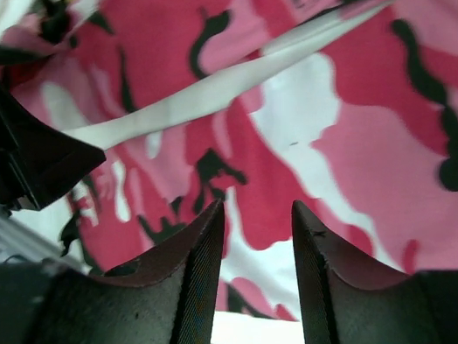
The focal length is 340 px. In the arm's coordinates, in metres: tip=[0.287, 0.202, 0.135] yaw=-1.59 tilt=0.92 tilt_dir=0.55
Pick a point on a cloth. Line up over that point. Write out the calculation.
Cloth: pixel (394, 129)
Spot straight below the gripper: (354, 173)
Offset right in the picture: about 0.027 m
Offset up in the picture: about 0.032 m
Picture right, in the arm's axes = (cos(yaw), sin(yaw)) = (cos(-1.59), sin(-1.59)) = (-0.019, -1.000)
Picture up, in the arm's axes = (-sin(yaw), cos(yaw)) = (1.000, -0.019)
Move = offset right * picture right + offset up * picture up = 0.027 * (-0.019, -1.000) + 0.032 * (1.000, -0.019) = (0.031, -0.028) m
Goal = tip + move = (0.287, 0.202) + (0.031, -0.028) = (0.318, 0.174) m
Distance to move = sqrt(0.031^2 + (-0.028)^2) = 0.042 m
Lined up to begin with (within 0.02 m)? 0.042 >= 0.02, so no
